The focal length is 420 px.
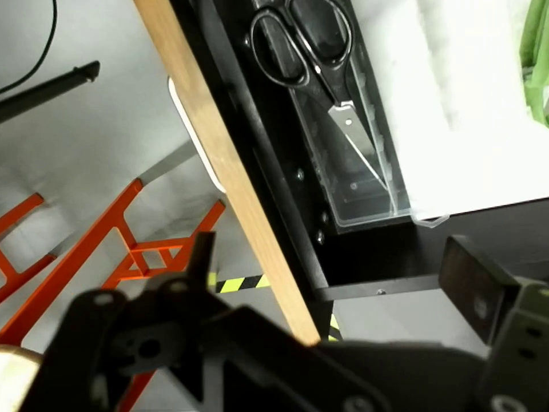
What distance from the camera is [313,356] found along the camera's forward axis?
8.5cm

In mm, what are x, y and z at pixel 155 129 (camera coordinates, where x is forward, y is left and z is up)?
(1194, 344, 222)

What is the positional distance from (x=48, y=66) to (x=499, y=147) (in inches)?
49.25

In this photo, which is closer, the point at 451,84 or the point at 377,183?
the point at 451,84

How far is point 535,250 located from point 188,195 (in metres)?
1.12

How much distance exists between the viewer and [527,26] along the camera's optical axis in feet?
0.76

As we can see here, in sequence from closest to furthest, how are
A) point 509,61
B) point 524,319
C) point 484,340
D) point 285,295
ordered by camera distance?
1. point 524,319
2. point 484,340
3. point 509,61
4. point 285,295

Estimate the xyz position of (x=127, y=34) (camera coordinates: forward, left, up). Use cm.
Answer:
(106.9, 38.1, 44.5)

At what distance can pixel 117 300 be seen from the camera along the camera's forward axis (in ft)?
0.35

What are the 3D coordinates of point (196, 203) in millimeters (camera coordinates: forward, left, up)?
(1291, 243, 6)

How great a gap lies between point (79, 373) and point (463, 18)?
256 mm

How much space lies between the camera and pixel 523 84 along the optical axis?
24.6 cm

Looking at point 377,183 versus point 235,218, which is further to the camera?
point 235,218

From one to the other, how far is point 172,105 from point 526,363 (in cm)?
114.8

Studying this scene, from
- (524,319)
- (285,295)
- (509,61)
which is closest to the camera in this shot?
(524,319)

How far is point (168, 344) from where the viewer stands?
0.369 feet

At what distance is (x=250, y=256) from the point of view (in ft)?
4.34

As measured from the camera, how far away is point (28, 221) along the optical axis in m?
1.50

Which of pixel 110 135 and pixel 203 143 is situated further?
pixel 110 135

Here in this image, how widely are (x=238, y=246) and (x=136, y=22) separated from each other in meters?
0.69

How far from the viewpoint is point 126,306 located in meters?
0.11

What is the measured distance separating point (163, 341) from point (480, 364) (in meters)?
0.08

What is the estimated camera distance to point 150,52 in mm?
1082
